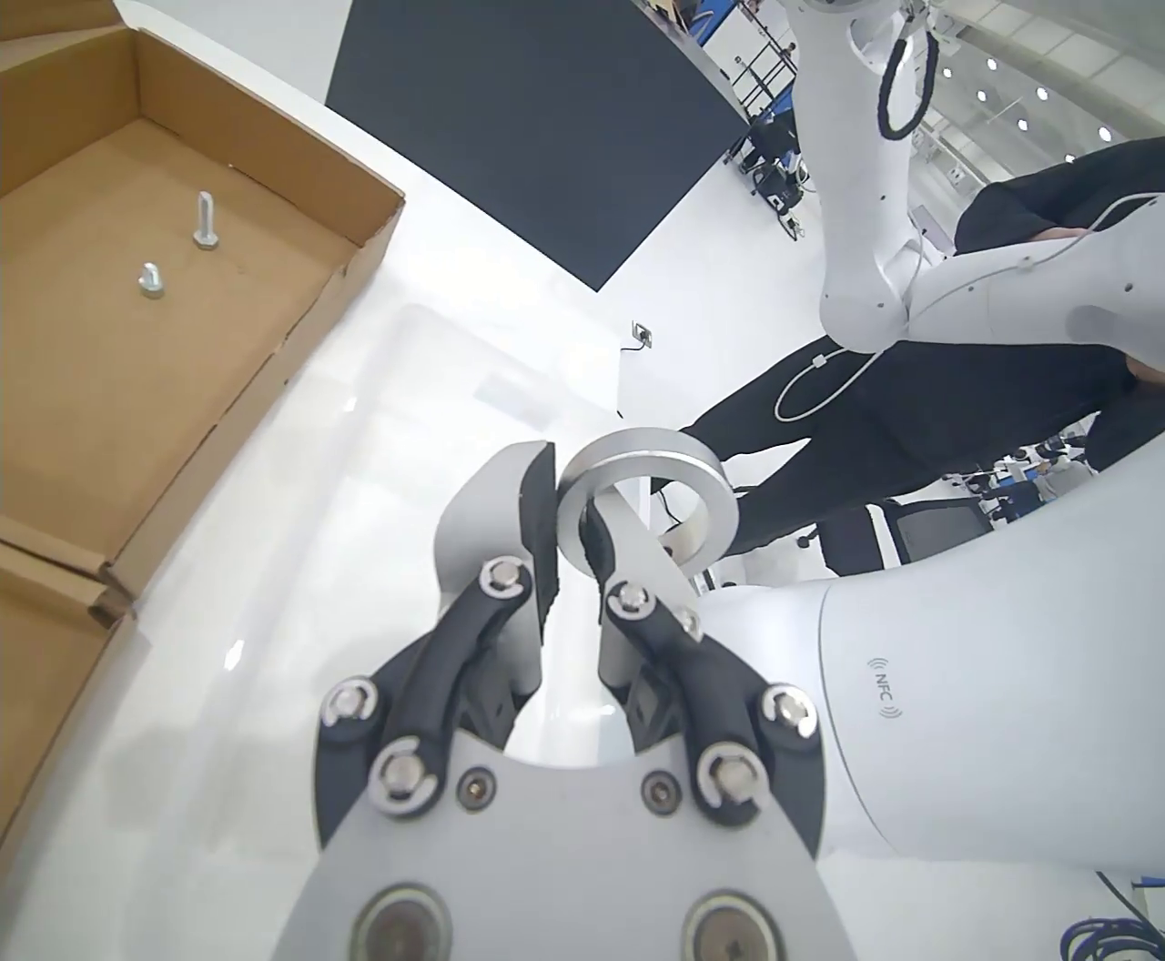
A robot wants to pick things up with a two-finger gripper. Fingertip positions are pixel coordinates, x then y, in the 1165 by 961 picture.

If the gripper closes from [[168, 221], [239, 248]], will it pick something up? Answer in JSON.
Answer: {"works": true}

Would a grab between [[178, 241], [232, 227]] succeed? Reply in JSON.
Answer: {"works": true}

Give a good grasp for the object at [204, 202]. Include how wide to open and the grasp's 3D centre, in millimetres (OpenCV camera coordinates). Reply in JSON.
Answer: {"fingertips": [[190, 205], [221, 261]], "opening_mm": 52, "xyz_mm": [-250, -175, 282]}

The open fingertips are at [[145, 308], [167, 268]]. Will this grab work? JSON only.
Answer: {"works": true}

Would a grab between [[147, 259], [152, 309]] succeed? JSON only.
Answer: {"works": true}

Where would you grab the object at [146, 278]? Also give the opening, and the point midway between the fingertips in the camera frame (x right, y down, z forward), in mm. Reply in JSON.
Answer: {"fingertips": [[135, 299], [164, 271]], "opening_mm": 30, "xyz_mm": [-262, -126, 254]}

